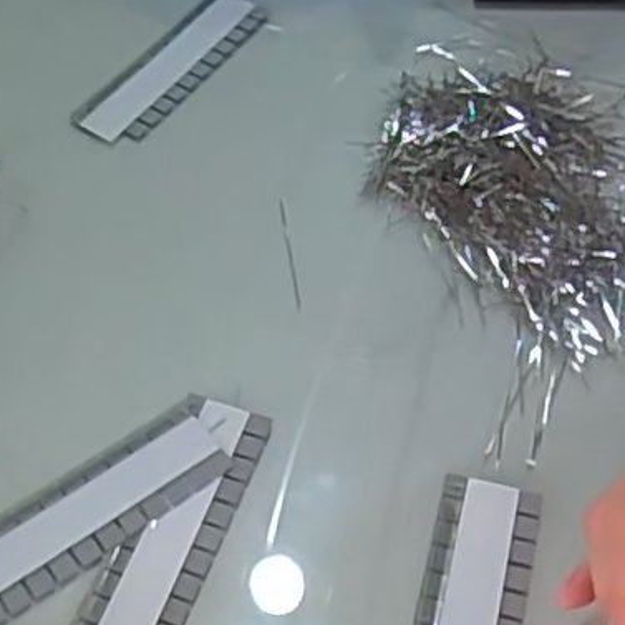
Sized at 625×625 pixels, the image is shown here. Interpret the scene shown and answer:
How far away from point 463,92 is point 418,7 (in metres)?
0.083

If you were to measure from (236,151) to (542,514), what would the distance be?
0.233m

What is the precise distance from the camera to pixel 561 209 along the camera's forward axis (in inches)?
19.07

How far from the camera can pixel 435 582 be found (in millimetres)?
381

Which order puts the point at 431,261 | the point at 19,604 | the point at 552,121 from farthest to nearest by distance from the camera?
1. the point at 552,121
2. the point at 431,261
3. the point at 19,604

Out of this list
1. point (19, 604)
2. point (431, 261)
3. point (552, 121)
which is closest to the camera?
point (19, 604)

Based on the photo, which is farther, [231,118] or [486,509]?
[231,118]

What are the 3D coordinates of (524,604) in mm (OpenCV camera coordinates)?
(80, 110, 377)

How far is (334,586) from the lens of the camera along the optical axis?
0.383 metres

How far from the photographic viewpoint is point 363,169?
49.7 centimetres

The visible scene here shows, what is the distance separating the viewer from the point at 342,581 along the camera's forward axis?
0.384 m

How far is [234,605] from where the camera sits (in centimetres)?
37.3

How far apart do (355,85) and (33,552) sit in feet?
0.966

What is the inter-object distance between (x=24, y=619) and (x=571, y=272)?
0.925 ft

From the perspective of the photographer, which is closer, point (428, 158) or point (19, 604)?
point (19, 604)

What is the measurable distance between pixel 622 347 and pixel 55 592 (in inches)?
10.36

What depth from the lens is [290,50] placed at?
0.546 metres

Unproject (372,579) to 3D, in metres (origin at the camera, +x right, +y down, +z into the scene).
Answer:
(0.023, 0.104, 0.385)

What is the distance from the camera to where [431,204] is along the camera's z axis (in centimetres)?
48.3

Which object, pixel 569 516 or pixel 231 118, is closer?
pixel 569 516

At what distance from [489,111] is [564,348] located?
0.141 m

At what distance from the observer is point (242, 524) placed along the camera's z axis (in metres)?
0.393

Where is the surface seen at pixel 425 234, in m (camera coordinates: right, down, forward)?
(0.053, -0.037, 0.477)
